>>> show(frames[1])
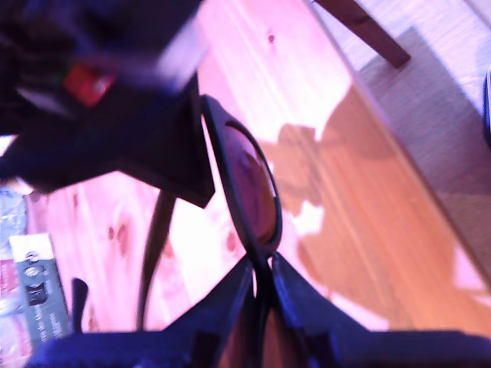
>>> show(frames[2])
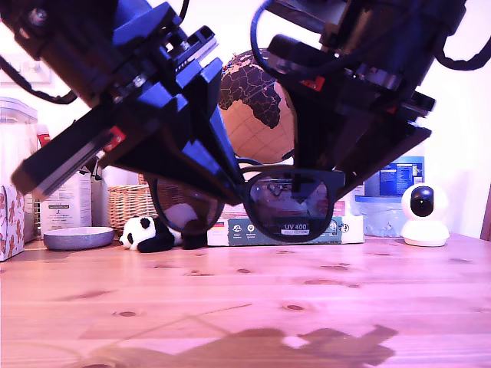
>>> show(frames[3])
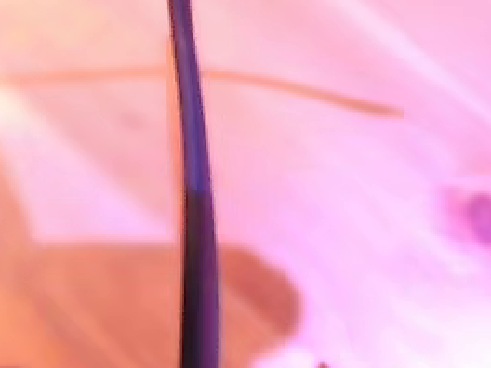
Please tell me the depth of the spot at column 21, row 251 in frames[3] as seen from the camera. 248 mm
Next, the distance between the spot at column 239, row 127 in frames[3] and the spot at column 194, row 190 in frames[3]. 23 mm
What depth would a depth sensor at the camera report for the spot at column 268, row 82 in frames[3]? 257 mm
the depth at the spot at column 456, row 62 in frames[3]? 255 mm
